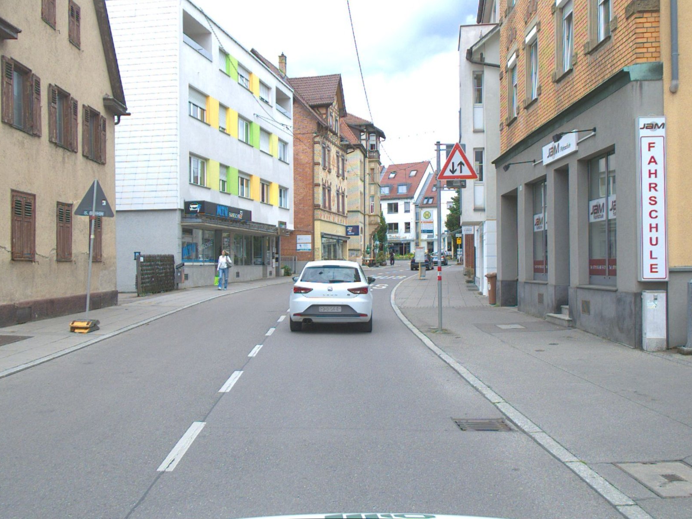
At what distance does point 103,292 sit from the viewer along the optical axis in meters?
20.3

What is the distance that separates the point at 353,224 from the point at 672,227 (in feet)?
200

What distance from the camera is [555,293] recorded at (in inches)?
609

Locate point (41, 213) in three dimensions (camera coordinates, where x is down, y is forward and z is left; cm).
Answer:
(-102, 1616, 706)

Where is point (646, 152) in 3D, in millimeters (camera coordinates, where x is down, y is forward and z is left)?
(-1624, 11145, -4790)

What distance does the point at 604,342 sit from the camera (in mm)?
11897

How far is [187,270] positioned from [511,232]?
16.7 meters

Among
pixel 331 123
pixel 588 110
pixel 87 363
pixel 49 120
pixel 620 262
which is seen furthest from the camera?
pixel 331 123

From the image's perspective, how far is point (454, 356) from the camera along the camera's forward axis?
11.0 metres

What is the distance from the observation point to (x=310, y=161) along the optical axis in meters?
56.5

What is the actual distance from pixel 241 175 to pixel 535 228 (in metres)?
24.4

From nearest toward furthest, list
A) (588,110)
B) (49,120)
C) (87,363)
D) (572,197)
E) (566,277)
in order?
(87,363) < (588,110) < (572,197) < (566,277) < (49,120)

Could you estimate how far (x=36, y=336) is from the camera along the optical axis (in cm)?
1320

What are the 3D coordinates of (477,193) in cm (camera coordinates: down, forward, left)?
(-233, 2615, -492)

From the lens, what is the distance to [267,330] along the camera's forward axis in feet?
48.7

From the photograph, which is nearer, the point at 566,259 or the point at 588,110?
the point at 588,110

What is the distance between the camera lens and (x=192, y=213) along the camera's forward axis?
31.7m

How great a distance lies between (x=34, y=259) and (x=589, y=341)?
39.3ft

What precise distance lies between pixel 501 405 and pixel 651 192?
5.49 m

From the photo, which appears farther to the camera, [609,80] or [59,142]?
[59,142]

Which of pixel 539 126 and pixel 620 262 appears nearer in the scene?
pixel 620 262

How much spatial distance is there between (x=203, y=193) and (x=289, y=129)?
15.9m

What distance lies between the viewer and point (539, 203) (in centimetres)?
1801
